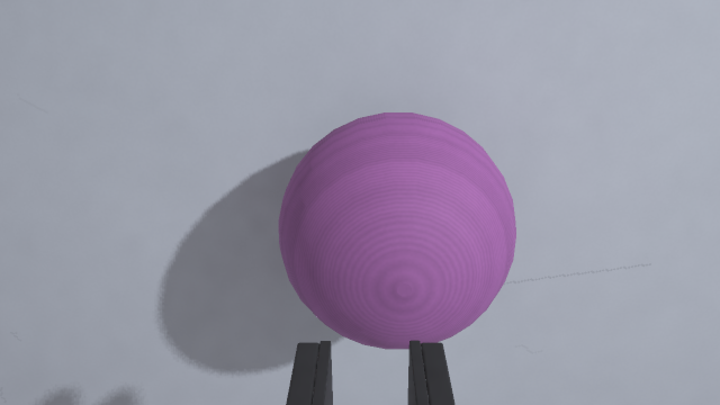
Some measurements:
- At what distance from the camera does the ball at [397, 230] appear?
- 11.0 centimetres.
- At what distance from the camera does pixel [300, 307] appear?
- 18.0 centimetres.
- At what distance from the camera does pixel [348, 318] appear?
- 12.0 centimetres.
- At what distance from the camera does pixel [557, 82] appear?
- 15.3 centimetres.
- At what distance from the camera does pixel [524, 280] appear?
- 17.7 centimetres.
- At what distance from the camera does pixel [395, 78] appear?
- 15.3 centimetres.
